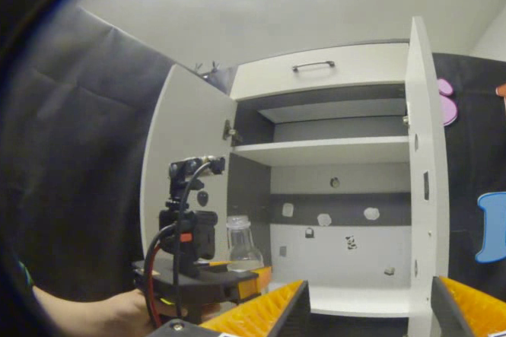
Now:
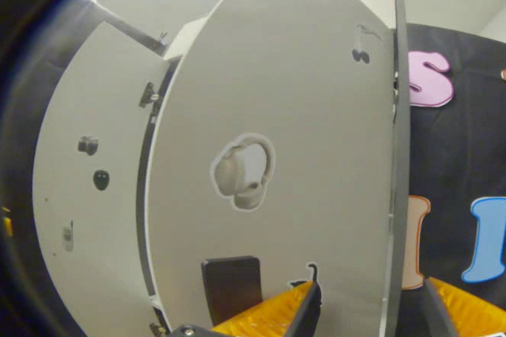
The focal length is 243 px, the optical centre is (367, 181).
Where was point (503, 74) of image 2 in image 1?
[497, 90]
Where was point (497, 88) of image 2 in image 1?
[493, 103]
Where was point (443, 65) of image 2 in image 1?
[448, 89]
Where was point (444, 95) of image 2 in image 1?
[451, 115]
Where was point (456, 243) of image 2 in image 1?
[469, 231]
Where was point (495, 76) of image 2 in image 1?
[491, 93]
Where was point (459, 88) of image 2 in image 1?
[462, 107]
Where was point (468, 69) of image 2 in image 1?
[468, 90]
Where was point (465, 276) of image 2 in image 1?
[478, 257]
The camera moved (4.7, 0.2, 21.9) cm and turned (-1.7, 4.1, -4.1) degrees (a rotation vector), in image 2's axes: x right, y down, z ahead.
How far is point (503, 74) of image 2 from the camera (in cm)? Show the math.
Match in image 1: (497, 90)
Lens distortion: too large to triangulate
Depth by eye: about 72.2 cm
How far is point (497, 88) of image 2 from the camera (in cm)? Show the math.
Match in image 1: (493, 103)
Lens distortion: too large to triangulate
Depth by eye: about 71.5 cm
